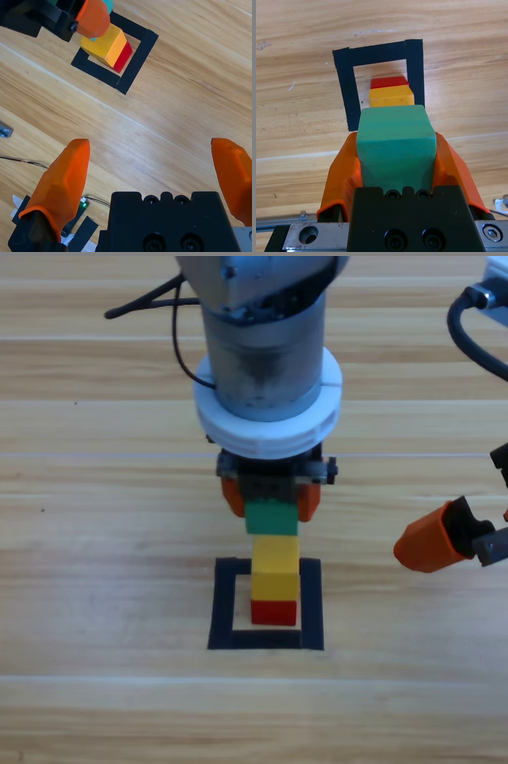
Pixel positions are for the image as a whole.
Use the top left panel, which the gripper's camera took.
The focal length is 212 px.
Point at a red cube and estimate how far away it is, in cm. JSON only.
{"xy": [124, 55], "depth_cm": 30.1}
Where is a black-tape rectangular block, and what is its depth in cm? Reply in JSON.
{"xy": [141, 48], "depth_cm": 32.1}
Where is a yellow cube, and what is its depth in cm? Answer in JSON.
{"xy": [108, 44], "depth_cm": 24.7}
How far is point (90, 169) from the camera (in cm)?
34.0
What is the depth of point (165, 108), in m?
0.322
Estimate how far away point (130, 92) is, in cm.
32.7
